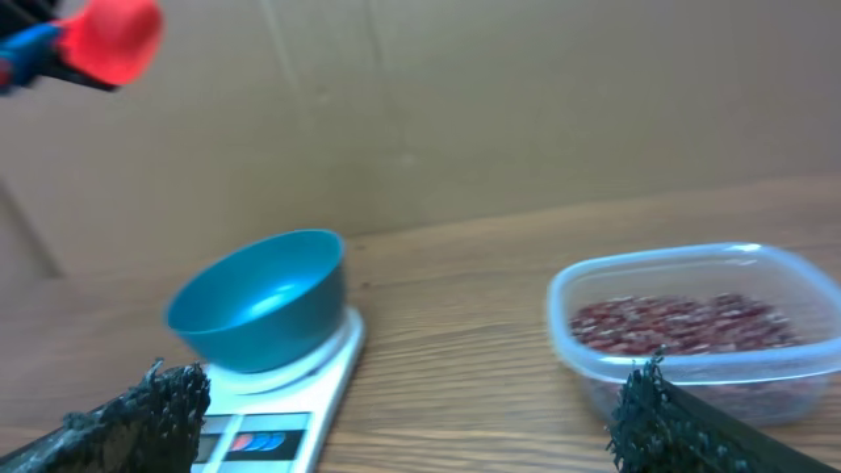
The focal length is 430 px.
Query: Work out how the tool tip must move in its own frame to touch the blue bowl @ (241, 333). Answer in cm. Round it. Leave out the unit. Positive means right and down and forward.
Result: [-13, +13, +19]
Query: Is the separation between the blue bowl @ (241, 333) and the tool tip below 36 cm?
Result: yep
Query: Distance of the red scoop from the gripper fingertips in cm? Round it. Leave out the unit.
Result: 28
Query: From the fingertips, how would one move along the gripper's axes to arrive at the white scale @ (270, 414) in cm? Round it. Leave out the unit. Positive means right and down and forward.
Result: [-12, +20, +18]
